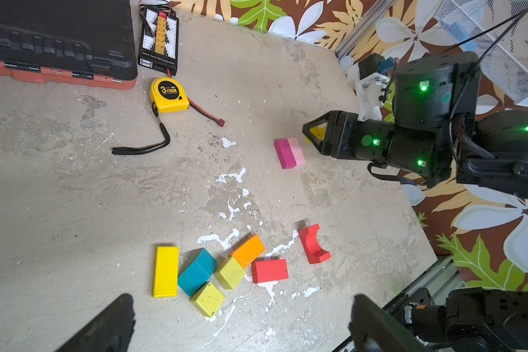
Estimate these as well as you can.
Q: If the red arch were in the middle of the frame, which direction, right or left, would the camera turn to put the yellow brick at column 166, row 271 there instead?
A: left
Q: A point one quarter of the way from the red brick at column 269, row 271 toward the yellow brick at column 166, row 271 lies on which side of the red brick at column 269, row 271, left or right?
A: left
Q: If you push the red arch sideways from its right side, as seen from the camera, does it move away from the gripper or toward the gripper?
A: toward the gripper
